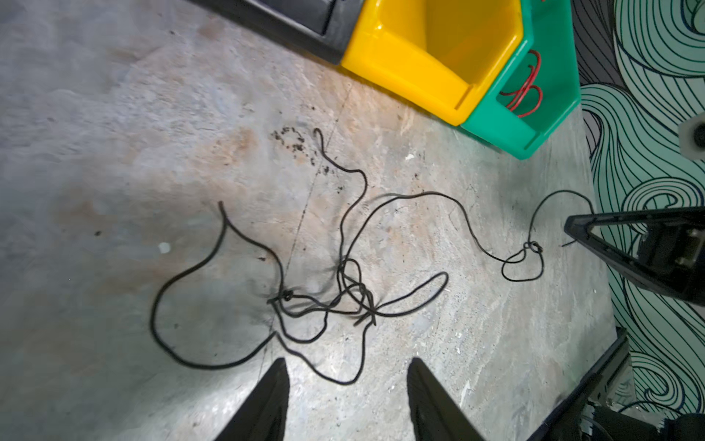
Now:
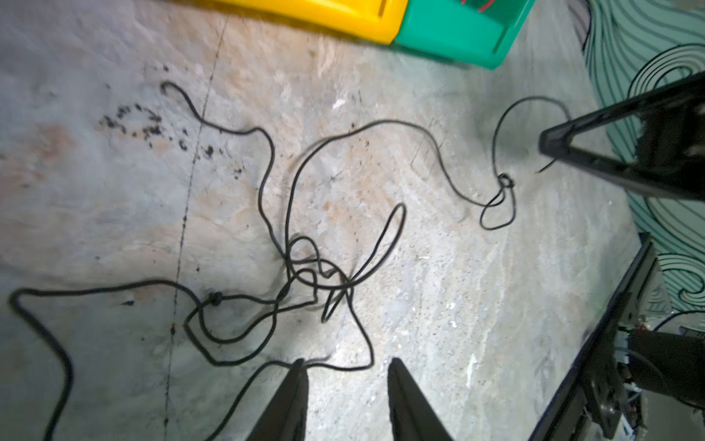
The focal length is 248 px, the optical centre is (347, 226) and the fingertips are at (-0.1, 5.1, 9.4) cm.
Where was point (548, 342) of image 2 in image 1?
[527, 393]
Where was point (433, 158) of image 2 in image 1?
[463, 217]
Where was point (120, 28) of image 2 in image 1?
[294, 77]
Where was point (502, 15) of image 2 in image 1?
[536, 124]
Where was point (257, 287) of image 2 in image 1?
[335, 274]
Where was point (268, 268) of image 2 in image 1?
[343, 261]
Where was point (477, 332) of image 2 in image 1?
[474, 363]
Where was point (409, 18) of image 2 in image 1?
[474, 115]
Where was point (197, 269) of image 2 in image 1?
[304, 249]
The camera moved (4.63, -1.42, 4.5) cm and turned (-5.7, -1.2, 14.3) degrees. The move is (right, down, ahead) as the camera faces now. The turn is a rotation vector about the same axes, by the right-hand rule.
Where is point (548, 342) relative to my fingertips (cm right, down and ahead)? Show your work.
In image 1: (527, 393)
Lens distortion: small, but non-square pixels can throw off triangulation
Depth by eye ≈ 24.6 cm
Right of the camera ≈ 20.0 cm
Down from the camera ≈ 10.7 cm
From the fingertips = (right, down, depth) − fingertips = (20.0, 10.7, 24.6) − (-0.1, 5.1, 9.4) = (20.1, 5.6, 15.2) cm
Is that point where the fingertips would close? no
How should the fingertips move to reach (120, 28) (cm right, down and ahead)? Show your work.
In image 1: (294, 77)
Lens distortion: small
Corrected for the turn = (294, 77) rotated by (5.7, 1.2, -14.3) degrees = (256, 61)
Disparity in x = 256 − 120 = 136 px
Pixels from centre = 256 − 347 = -91 px
Depth = (focal length × move right − pixels from centre × move ahead) ÷ disparity = (248 × 4.63 − (-91) × 4.5) ÷ 136 = (1148.24 − (-409.5)) ÷ 136 = 1557.74 ÷ 136 = 11.5 cm
Right of the camera ≈ -10.5 cm
Down from the camera ≈ -8.6 cm
From the fingertips = (right, down, depth) − fingertips = (-10.5, -8.6, 11.5) − (-0.1, 5.1, 9.4) = (-10.4, -13.7, 2.1) cm
Is that point where the fingertips would close? no
